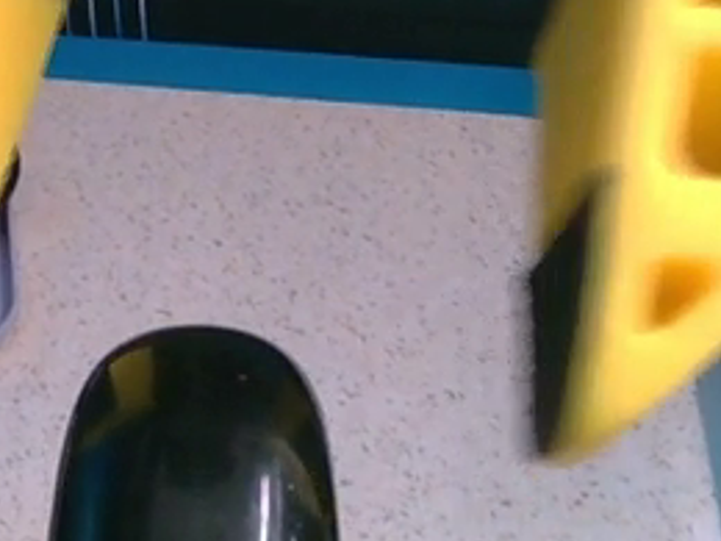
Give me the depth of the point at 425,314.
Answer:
Depth: 0.543 meters.
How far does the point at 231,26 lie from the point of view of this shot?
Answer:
Around 0.731 meters.
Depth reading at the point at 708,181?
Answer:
It's roughly 0.085 meters from the lens.
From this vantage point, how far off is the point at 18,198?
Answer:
Close to 0.592 meters.
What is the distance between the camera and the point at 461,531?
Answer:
0.451 meters.
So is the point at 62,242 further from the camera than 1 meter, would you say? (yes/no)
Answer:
no
